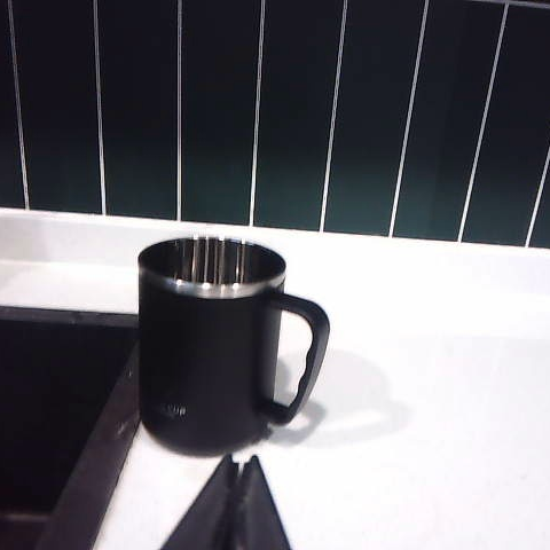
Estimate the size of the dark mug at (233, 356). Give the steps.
Physical size ≈ 12.7 cm
Endpoints: (233, 241), (233, 448)
Apparent size = 448 − 241 = 207 px
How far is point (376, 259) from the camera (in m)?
0.57
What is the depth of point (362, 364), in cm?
41.9
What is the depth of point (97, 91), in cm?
50.7
